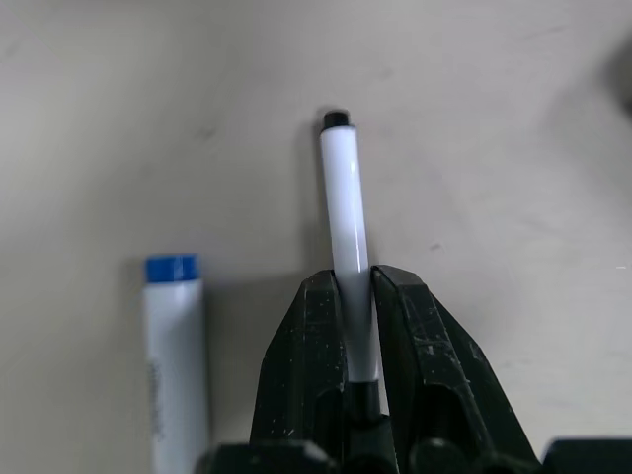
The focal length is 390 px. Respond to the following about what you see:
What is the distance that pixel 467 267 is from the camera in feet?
0.349

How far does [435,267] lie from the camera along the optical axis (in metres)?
0.106

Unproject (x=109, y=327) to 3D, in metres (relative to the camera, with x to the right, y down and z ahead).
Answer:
(-0.059, 0.025, 0.111)

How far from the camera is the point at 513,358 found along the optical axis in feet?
0.347

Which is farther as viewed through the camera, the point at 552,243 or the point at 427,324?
the point at 552,243

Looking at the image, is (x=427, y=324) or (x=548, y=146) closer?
(x=427, y=324)

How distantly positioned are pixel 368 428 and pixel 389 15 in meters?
0.111

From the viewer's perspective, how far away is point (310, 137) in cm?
10.8

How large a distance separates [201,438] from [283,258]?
0.174 ft

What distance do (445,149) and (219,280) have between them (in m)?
0.073

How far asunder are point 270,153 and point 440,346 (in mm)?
68

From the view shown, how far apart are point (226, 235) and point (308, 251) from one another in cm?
2.3

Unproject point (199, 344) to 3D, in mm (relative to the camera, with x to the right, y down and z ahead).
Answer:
(-31, 28, 104)

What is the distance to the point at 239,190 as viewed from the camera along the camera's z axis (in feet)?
0.356

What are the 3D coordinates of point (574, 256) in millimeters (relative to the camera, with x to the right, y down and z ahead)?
(72, 5, 107)

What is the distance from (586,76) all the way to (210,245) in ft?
0.373

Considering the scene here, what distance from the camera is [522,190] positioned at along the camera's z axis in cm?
10.7

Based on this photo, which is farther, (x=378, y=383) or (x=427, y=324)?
(x=378, y=383)

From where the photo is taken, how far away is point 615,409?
0.347 ft

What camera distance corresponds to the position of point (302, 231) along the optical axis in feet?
0.356

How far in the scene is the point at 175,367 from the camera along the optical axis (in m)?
0.099
